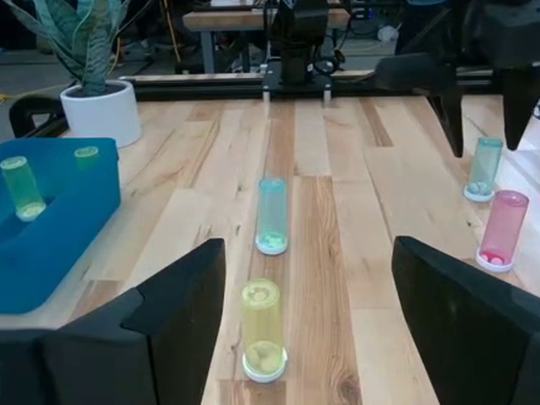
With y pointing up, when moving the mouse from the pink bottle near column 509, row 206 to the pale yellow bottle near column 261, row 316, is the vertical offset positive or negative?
negative
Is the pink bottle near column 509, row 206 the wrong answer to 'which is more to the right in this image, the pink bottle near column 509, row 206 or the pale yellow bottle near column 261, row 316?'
no
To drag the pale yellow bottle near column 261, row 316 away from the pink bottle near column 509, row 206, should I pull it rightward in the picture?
no
